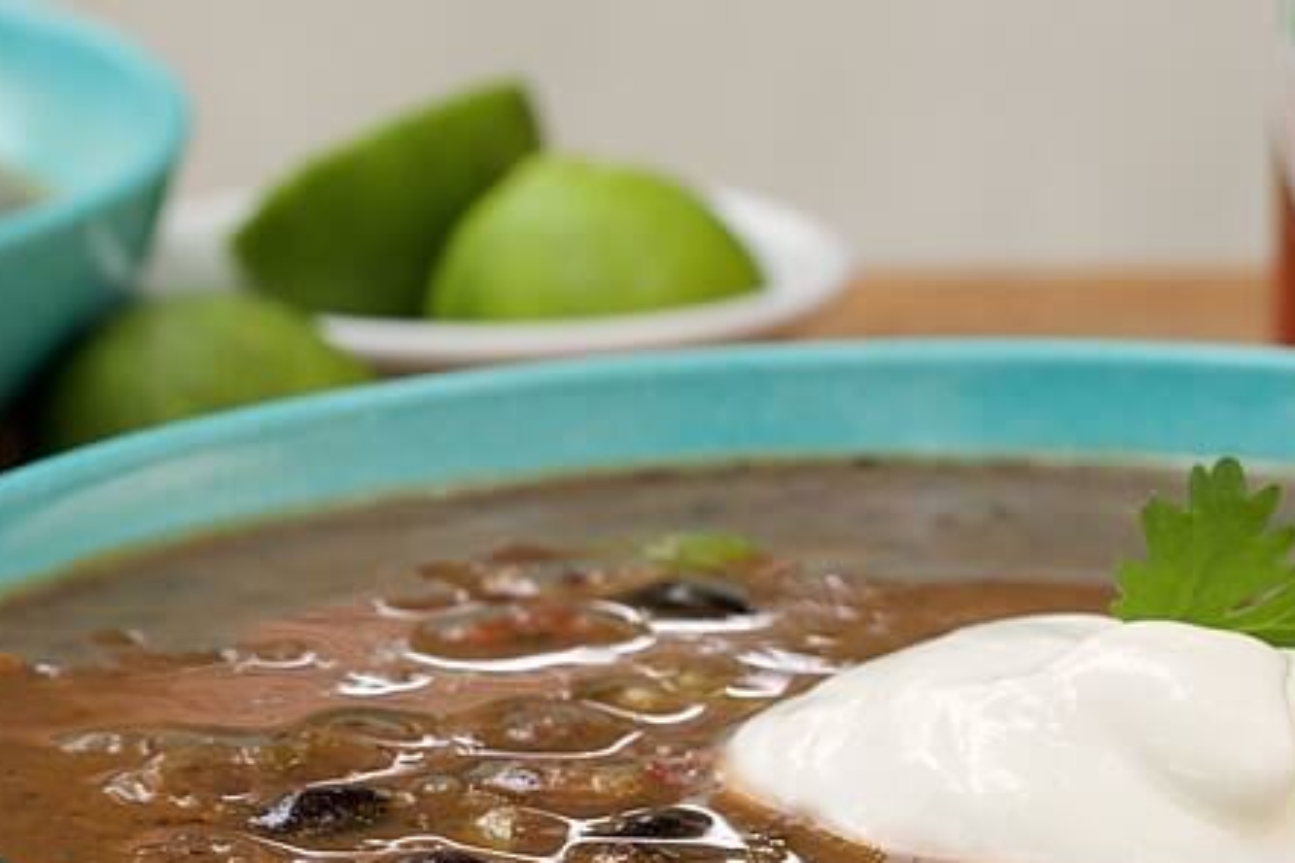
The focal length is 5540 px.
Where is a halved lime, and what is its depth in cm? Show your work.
Pixel: (587, 246)
Endpoints: (438, 260), (739, 240)
Size in the image = √((739 - 438)² + (260 - 240)²) = 302 px
True size ≈ 4.4 cm
Depth = focal length × true size / size in the image = 5540 × 4.4 / 302 = 80.7 cm
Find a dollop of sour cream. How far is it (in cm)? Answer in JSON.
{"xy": [1101, 756], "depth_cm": 53.5}
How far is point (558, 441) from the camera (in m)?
0.674
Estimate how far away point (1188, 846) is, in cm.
52.9
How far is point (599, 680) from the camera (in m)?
0.590
